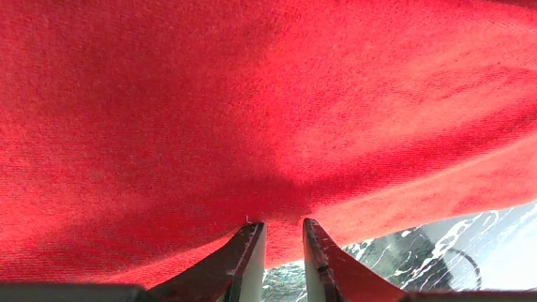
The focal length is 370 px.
Relative to my fingertips, how far to the side is the red cloth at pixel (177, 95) (centimetres)? Number only. Positive means right.
-2.6

